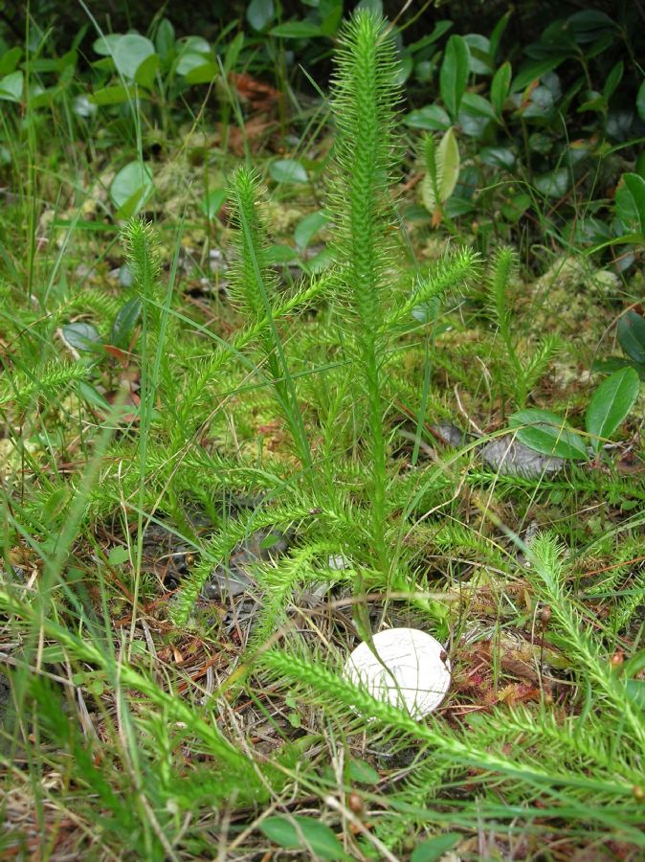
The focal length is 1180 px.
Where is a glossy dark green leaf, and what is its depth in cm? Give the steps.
Position in the image: (611, 404)
Opposite edges: (591, 444), (632, 368)
Apparent size = √((632 − 591)² + (444 − 368)²) = 86 px
True size ≈ 2.5 cm
Distance = focal length × true size / apparent size = 1180 × 2.5 / 86 = 34.3 cm
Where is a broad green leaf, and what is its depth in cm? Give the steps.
Position in the image: (441, 171)
Opposite edges: (430, 212), (453, 128)
Apparent size = √((453 − 430)² + (212 − 128)²) = 87 px
True size ≈ 3.1 cm
Distance = focal length × true size / apparent size = 1180 × 3.1 / 87 = 42.0 cm
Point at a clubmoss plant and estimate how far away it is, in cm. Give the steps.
Position in the image: (365, 215)
Opposite edges: (365, 11), (384, 571)
Apparent size = √((384 − 365)² + (571 − 11)²) = 560 px
True size ≈ 13.5 cm
Distance = focal length × true size / apparent size = 1180 × 13.5 / 560 = 28.4 cm
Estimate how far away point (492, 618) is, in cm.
32.2
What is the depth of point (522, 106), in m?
0.43
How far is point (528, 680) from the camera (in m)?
0.31
